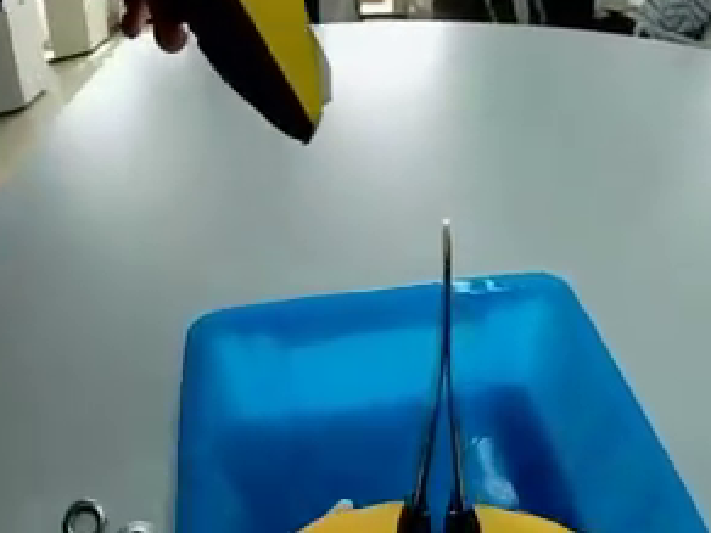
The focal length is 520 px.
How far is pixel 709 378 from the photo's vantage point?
0.18m

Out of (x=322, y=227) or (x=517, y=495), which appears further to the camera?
(x=322, y=227)

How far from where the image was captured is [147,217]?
0.29m

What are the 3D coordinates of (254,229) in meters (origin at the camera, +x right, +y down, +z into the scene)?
(-0.055, -0.020, 0.277)

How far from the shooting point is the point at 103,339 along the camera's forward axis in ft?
0.71

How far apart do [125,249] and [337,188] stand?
0.13 metres

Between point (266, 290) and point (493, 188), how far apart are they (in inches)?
5.94

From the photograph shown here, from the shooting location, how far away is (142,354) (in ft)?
0.69

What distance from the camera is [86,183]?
1.090ft

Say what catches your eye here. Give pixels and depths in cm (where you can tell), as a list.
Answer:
- blue container (271, 414): 17.5 cm
- tweezers (446, 378)

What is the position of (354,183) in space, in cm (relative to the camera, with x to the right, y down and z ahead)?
(-0.1, -5.0, 31.0)

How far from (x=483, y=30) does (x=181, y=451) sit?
25.32 inches

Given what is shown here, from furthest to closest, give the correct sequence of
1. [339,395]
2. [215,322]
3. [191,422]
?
[339,395]
[215,322]
[191,422]

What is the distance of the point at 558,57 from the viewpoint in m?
0.53

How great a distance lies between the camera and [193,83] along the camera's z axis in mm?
473

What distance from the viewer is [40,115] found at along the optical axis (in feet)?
8.21

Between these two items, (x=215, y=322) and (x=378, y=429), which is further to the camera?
(x=378, y=429)

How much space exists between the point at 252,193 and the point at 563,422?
0.22m
